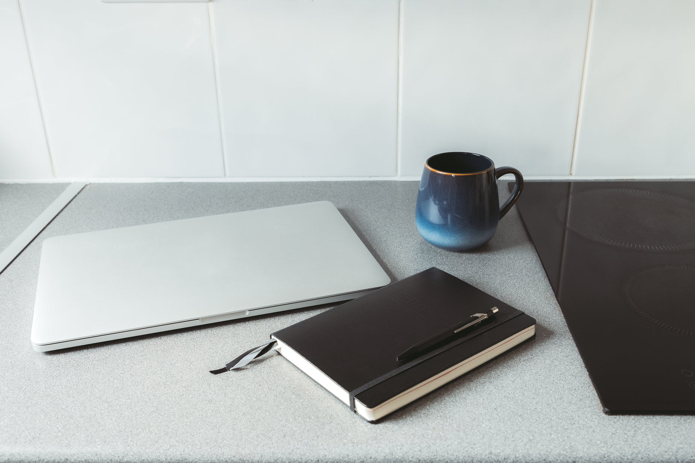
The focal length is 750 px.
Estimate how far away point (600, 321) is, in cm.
67.3
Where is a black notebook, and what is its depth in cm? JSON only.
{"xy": [390, 334], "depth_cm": 64.5}
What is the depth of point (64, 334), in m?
0.66
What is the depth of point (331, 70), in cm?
98.7
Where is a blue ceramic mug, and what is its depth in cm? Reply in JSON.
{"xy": [461, 200], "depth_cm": 77.1}
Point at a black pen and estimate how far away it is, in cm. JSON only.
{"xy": [445, 335], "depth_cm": 63.5}
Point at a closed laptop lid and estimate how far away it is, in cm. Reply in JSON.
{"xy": [195, 270], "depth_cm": 75.3}
